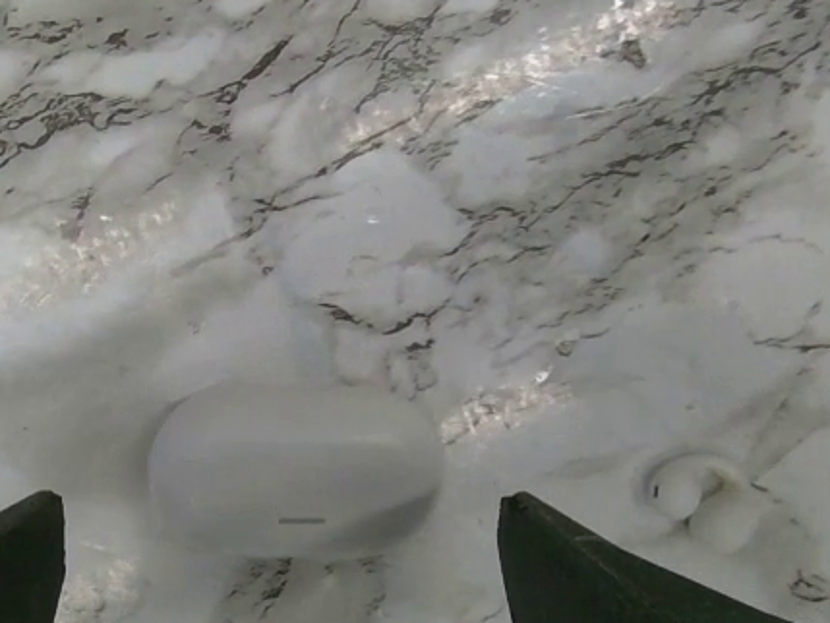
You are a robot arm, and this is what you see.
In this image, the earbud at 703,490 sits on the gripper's right.
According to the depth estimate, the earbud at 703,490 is 19 cm from the camera.
